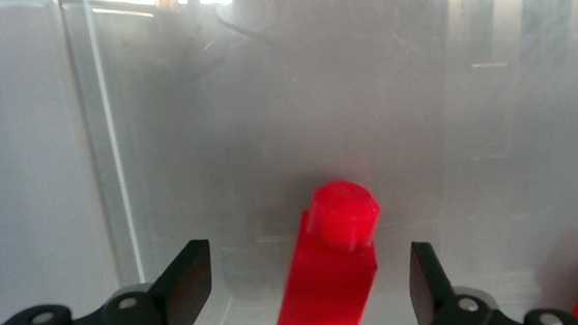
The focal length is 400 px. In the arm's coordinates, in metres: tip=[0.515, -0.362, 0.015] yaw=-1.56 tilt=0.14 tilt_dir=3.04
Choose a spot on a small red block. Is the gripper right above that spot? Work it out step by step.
Small red block: pixel (329, 279)
Going straight down, the gripper lands at: (309, 271)
Gap right in the image ≈ 0.009 m
Gap up in the image ≈ 0.009 m
Image right, in the arm's axes = (cos(yaw), sin(yaw)) = (cos(-1.56), sin(-1.56)) = (0.011, -1.000)
Image up, in the arm's axes = (-sin(yaw), cos(yaw)) = (1.000, 0.011)
Move = gap right × image right + gap up × image up = 0.009 × (0.011, -1.000) + 0.009 × (1.000, 0.011) = (0.009, -0.009) m
Goal = tip + move = (0.515, -0.362) + (0.009, -0.009) = (0.524, -0.371) m
Length of the move = √(0.009² + (-0.009)²) = 0.013 m
Lined up (within 0.02 m)? 0.013 < 0.02, so yes
